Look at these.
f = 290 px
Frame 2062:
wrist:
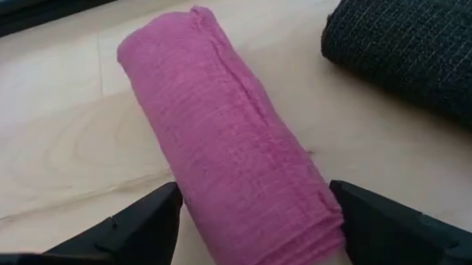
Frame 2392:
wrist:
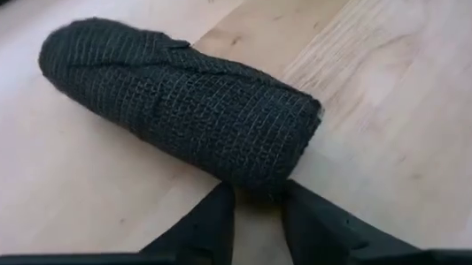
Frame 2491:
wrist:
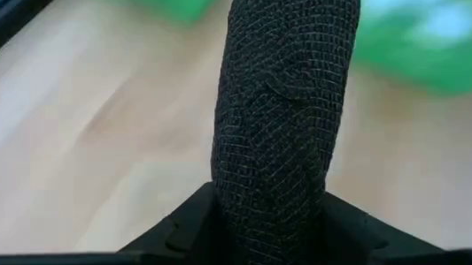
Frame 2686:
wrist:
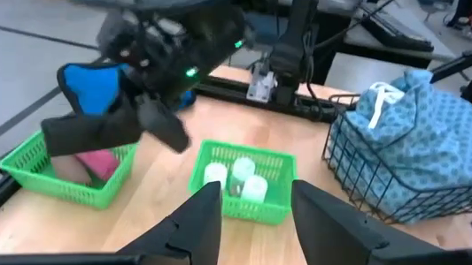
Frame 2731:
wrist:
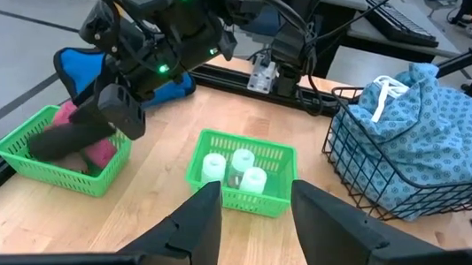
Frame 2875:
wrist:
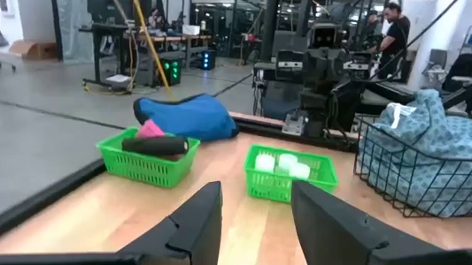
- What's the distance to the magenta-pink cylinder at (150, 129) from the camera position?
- 21.3 inches
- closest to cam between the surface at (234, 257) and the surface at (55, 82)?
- the surface at (234, 257)
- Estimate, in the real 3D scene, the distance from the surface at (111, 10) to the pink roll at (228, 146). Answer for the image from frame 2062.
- 5.2 inches
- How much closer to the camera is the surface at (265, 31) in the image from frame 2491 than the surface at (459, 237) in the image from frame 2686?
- 14.5 inches
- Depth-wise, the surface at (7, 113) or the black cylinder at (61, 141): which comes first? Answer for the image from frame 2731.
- the black cylinder at (61, 141)
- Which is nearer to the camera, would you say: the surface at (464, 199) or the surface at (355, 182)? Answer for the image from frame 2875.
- the surface at (464, 199)
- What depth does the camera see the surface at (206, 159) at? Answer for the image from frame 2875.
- 24.2 inches
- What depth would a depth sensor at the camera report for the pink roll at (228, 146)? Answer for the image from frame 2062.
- 3.5 inches
